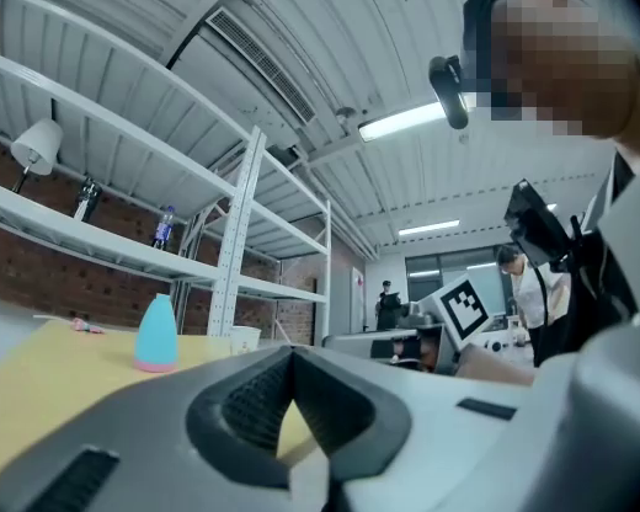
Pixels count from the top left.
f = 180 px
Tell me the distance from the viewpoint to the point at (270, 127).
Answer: 1.57m.
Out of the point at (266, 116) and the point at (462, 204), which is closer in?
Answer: The point at (266, 116).
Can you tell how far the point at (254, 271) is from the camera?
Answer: 1.72m.
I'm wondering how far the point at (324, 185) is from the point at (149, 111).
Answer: 2.55m.
